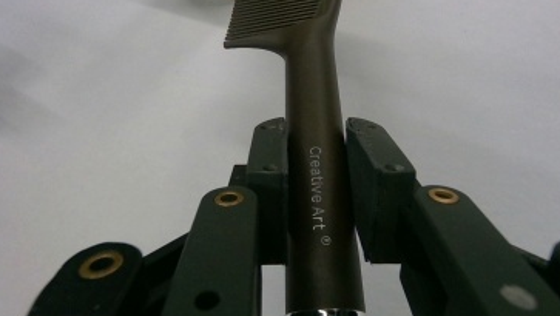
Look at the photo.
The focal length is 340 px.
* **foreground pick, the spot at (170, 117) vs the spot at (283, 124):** The spot at (283, 124).
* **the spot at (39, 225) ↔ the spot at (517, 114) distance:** 305 millimetres.
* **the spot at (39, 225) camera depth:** 235 millimetres.
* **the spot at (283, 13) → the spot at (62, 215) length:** 203 millimetres.
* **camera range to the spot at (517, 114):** 172 millimetres.
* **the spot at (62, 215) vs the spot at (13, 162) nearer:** The spot at (62, 215).
